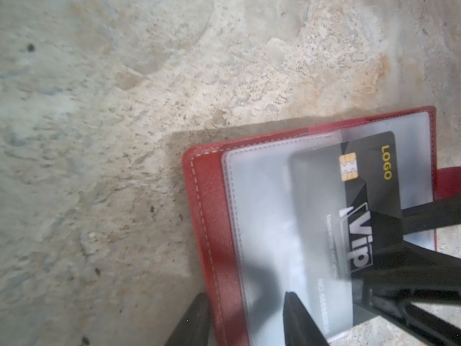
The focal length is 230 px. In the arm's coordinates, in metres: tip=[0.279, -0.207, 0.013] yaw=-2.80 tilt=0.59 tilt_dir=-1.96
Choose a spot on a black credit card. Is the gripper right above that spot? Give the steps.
Black credit card: at (368, 181)
Going straight down, the gripper lands at: (240, 299)
Gap right in the image ≈ 0.066 m
Gap up in the image ≈ 0.045 m
Image right, in the arm's axes = (cos(yaw), sin(yaw)) = (cos(-2.80), sin(-2.80)) = (-0.942, -0.335)
Image up, in the arm's axes = (-sin(yaw), cos(yaw)) = (0.335, -0.942)
Move = gap right * image right + gap up * image up = 0.066 * (-0.942, -0.335) + 0.045 * (0.335, -0.942) = (-0.047, -0.065) m
Target = tip + move = (0.279, -0.207) + (-0.047, -0.065) = (0.232, -0.272) m
Distance to move = sqrt((-0.047)^2 + (-0.065)^2) = 0.080 m
Lined up (within 0.02 m)? 0.080 >= 0.02, so no
